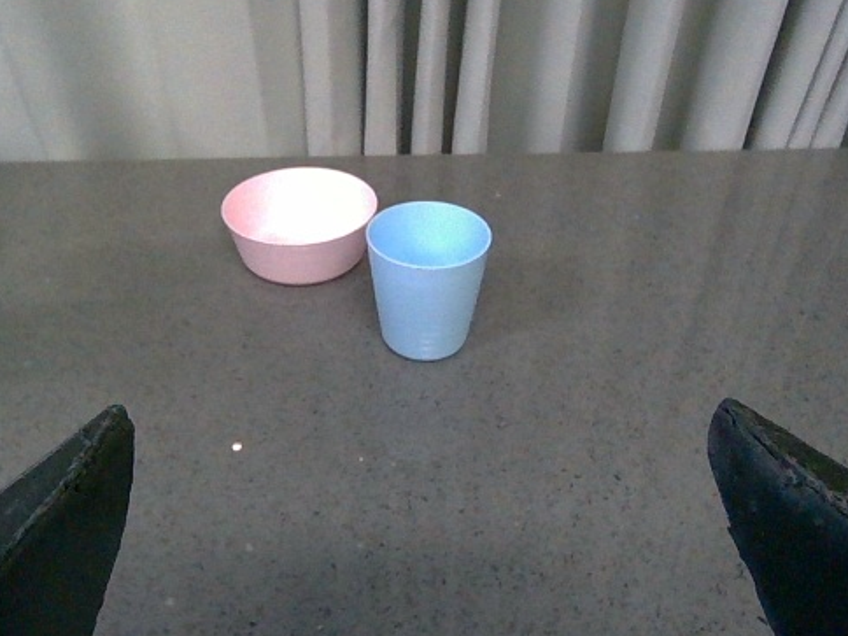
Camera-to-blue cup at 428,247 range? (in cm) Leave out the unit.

47.2

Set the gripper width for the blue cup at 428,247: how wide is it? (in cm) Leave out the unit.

6.5

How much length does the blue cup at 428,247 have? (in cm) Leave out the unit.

10.4

